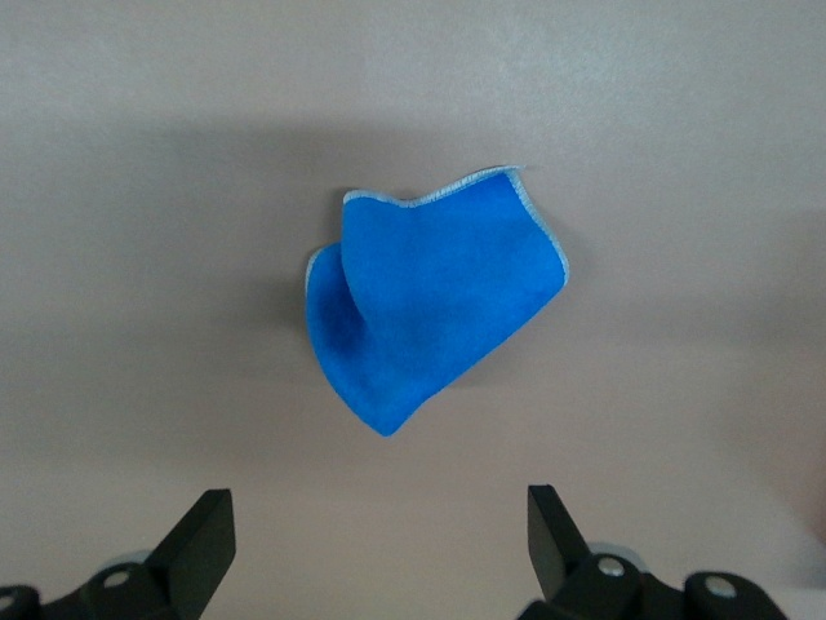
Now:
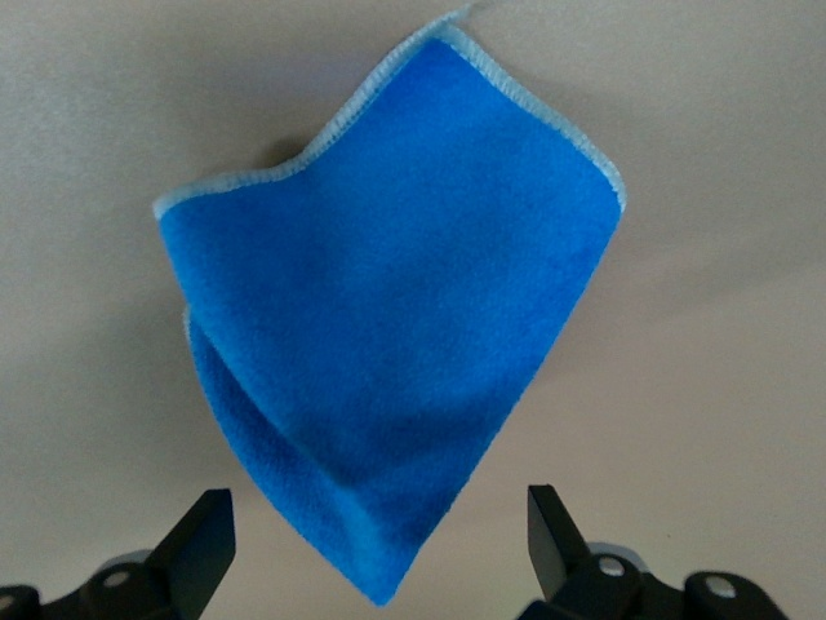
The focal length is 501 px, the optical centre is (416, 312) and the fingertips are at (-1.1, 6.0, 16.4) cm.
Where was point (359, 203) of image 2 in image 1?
[438, 233]
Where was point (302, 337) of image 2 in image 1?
[398, 281]
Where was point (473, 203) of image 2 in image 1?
[496, 253]
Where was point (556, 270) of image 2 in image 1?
[527, 296]
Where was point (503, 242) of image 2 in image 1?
[506, 274]
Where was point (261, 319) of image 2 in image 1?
[382, 265]
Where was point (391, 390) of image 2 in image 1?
[432, 321]
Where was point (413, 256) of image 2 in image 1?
[460, 267]
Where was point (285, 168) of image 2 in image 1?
[406, 203]
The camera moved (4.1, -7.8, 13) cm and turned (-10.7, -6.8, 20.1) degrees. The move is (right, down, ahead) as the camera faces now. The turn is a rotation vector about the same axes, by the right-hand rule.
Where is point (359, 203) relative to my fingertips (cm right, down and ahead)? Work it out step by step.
Same point in image 1: (438, 233)
Lens distortion: small
Corrected for the turn = (438, 233) rotated by (10.7, 6.8, -20.1) degrees = (452, 120)
Shift in x = 452 - 359 = 93 px
Pixels from centre = 452 - 416 = 36 px
Depth = (focal length · move right - pixels from centre · move ahead) / shift = (501 · 4.1 - 36 · 13) / 93 = (2054.1 - 468) / 93 = 1586.1 / 93 = 17.1 cm
Right of the camera = (x - centre x) · depth / focal length = (359 - 416) · 17.1 / 501 = -1.9 cm
Down from the camera = (y - centre y) · depth / focal length = (203 - 312) · 17.1 / 501 = -3.7 cm
From the fingertips = (right, down, depth) - fingertips = (-1.9, -3.7, 17.1) - (-1.1, 6.0, 16.4) = (-0.8, -9.7, 0.7) cm
Between the fingers? no
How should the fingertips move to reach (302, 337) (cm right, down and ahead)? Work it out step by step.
Same point in image 1: (398, 281)
Lens distortion: small
Corrected for the turn = (398, 281) rotated by (10.7, 6.8, -20.1) degrees = (430, 184)
Shift in y = 184 - 337 = -153 px
Pixels from centre = 184 - 312 = -128 px
Depth = (focal length · move down - pixels from centre · move ahead) / shift = (501 · (-7.8) - (-128) · 13) / (-153) = (-3907.8 - (-1664)) / (-153) = -2243.8 / (-153) = 14.7 cm
Right of the camera = (x - centre x) · depth / focal length = (302 - 416) · 14.7 / 501 = -3.3 cm
Down from the camera = (y - centre y) · depth / focal length = (337 - 312) · 14.7 / 501 = 0.7 cm
From the fingertips = (right, down, depth) - fingertips = (-3.3, 0.7, 14.7) - (-1.1, 6.0, 16.4) = (-2.2, -5.3, -1.7) cm
Between the fingers? no
